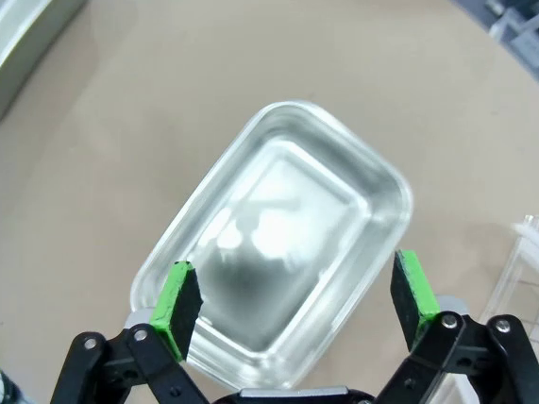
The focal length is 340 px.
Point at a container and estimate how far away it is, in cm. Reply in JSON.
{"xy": [294, 222], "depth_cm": 27.1}
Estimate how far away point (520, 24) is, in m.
1.337
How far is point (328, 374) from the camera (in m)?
0.264
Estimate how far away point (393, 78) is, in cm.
29.7
